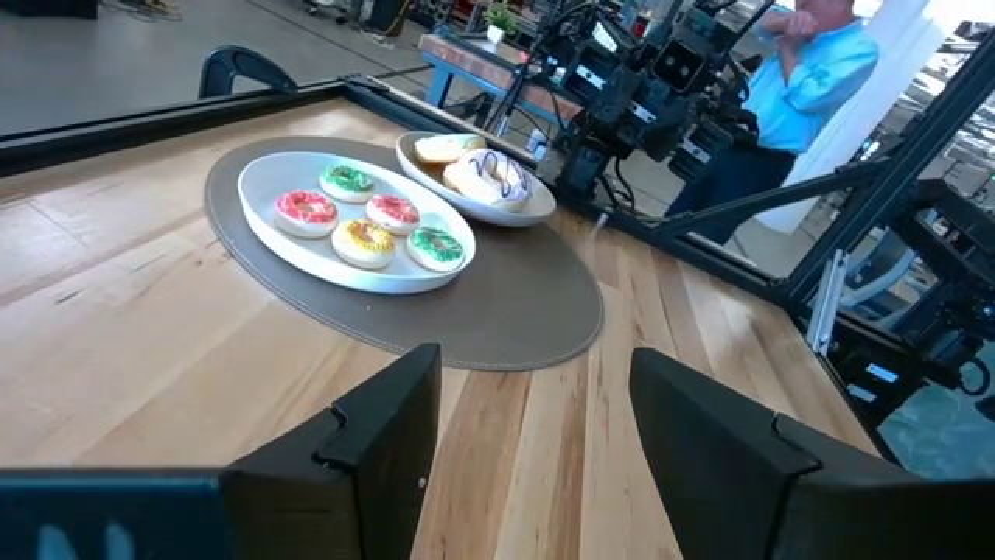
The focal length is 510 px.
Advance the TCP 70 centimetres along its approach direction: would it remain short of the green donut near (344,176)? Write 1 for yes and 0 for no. 0
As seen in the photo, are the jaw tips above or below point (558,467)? In the photo, the jaw tips are above point (558,467).
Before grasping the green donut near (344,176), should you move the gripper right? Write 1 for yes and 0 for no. 0
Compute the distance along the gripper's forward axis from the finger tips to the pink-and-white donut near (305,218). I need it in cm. Something like 28.8 centimetres.
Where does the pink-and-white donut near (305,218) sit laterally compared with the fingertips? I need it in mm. I'd say 163 millimetres to the left.
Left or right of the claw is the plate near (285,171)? Left for the plate near (285,171).
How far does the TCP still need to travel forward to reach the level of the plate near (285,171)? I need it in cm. The plate near (285,171) is 36.0 centimetres ahead.
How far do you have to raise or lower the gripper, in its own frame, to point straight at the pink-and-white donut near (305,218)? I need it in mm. Go 29 millimetres down.
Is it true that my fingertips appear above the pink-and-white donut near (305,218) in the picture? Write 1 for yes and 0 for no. 0.
